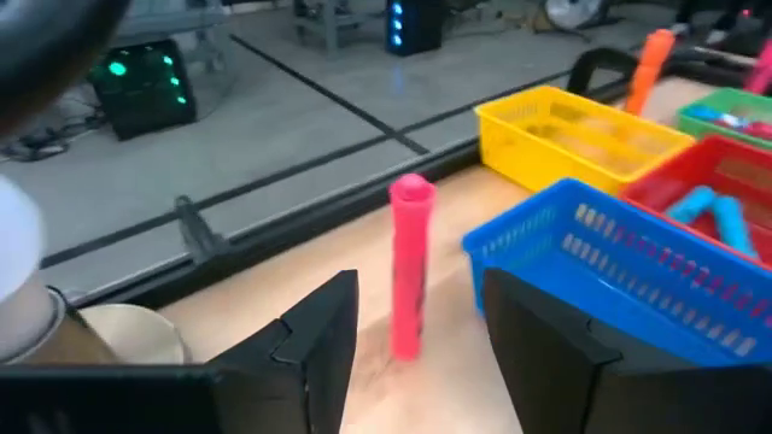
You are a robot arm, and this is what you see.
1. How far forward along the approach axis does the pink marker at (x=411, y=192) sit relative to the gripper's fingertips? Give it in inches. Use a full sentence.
Along the gripper's pointing direction, the pink marker at (x=411, y=192) lies ahead of the fingertips by 2.3 in.
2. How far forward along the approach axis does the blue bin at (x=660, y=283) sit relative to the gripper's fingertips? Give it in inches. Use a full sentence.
Along the gripper's pointing direction, the blue bin at (x=660, y=283) lies ahead of the fingertips by 4.7 in.
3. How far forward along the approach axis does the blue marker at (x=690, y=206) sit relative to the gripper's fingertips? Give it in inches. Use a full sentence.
Along the gripper's pointing direction, the blue marker at (x=690, y=206) lies ahead of the fingertips by 7.8 in.
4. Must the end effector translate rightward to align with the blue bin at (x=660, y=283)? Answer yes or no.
yes
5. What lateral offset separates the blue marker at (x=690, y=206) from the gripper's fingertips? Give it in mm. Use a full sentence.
The side offset from the fingertips to the blue marker at (x=690, y=206) works out to 231 mm to the right.
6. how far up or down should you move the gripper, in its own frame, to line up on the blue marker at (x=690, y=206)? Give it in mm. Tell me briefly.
It's 40 mm down in the gripper's frame.
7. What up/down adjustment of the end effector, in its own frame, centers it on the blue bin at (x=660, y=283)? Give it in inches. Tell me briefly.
Shift 2.5 in down.
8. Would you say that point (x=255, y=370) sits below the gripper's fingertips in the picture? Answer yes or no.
Yes.
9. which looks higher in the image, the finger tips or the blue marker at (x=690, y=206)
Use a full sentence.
In the image, the blue marker at (x=690, y=206) appears higher than the finger tips.
